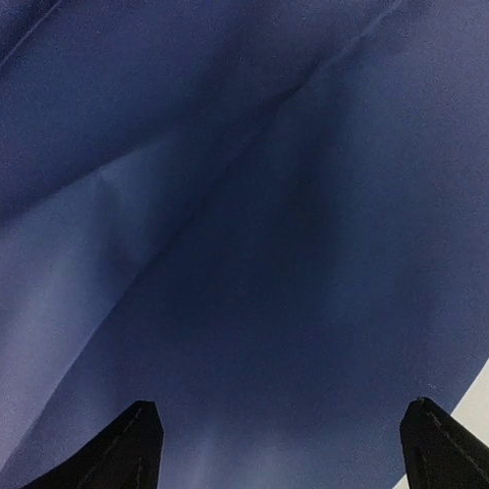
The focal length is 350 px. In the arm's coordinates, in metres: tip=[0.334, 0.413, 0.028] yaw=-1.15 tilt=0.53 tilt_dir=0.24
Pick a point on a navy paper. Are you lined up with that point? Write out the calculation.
Navy paper: at (268, 204)
Going straight down, the gripper lands at: (269, 356)
Gap right in the image ≈ 0.001 m
Gap up in the image ≈ 0.077 m
Image right, in the arm's axes = (cos(yaw), sin(yaw)) = (cos(-1.15), sin(-1.15)) = (0.408, -0.913)
Image up, in the arm's axes = (-sin(yaw), cos(yaw)) = (0.913, 0.408)
Move = gap right * image right + gap up * image up = 0.001 * (0.408, -0.913) + 0.077 * (0.913, 0.408) = (0.071, 0.031) m
Target = tip + move = (0.334, 0.413) + (0.071, 0.031) = (0.405, 0.444) m
Distance to move = sqrt(0.071^2 + 0.031^2) = 0.077 m
Lined up (within 0.02 m)? 0.077 >= 0.02, so no
